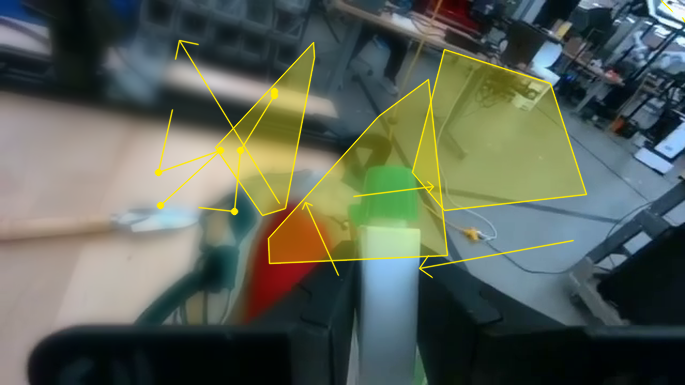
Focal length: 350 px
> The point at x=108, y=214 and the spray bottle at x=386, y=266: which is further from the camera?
the point at x=108, y=214
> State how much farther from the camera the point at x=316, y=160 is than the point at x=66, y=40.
roughly 0.154 m
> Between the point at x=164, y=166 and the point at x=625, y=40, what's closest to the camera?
the point at x=164, y=166
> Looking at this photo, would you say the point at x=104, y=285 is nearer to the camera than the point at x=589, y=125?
yes
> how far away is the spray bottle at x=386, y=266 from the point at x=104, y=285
roughly 0.295 m
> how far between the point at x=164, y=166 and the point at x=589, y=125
roughly 6.582 m
